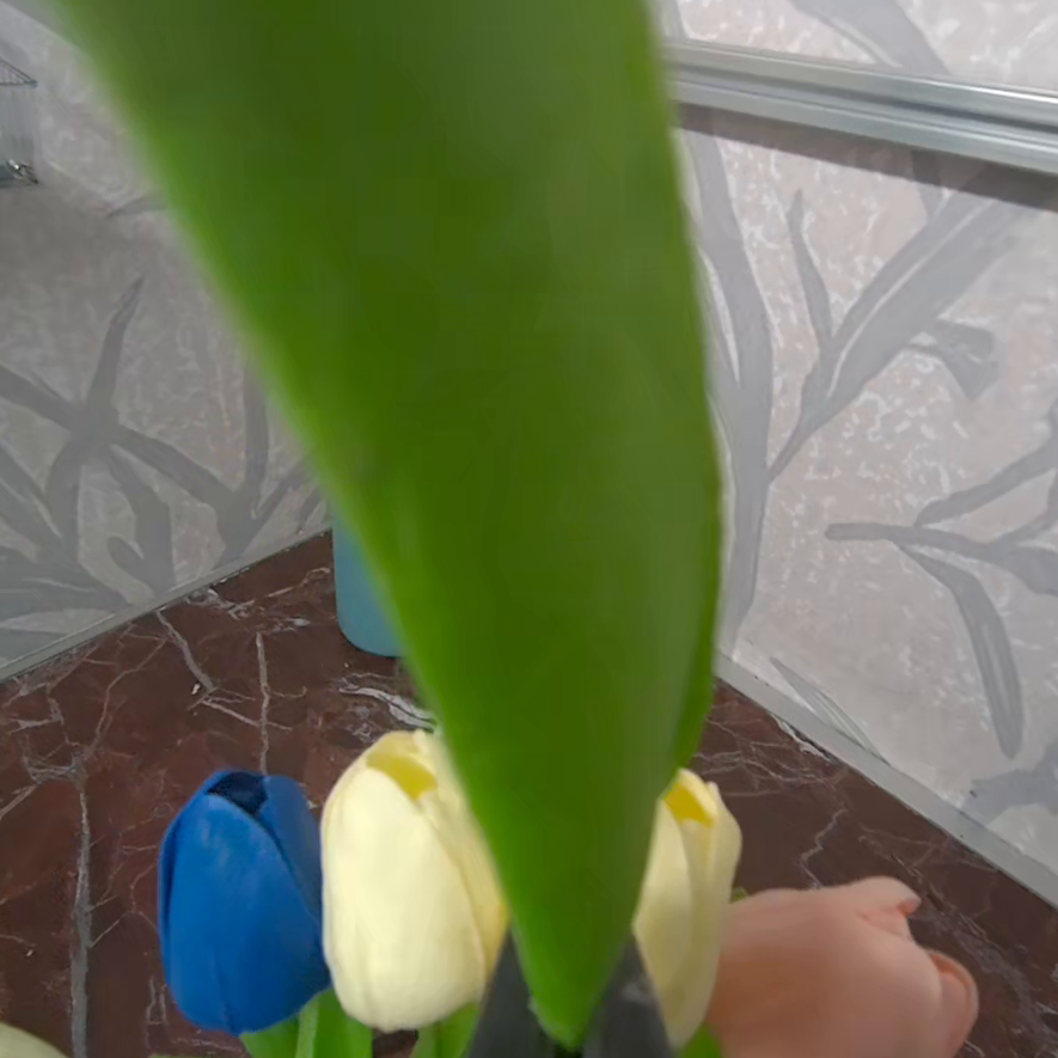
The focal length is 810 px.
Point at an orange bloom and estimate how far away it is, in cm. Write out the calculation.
Location: (838, 1015)
Opposite edges: (721, 1048), (925, 949)
Span in the image = sqrt((925 - 721)**2 + (1048 - 949)**2) = 227 px
Real span ~ 3.8 cm
Distance = focal length * real span / span in the image = 810 * 3.8 / 227 = 13.6 cm
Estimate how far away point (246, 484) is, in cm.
75.9
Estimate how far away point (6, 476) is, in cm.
61.2
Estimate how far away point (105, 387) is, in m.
0.640
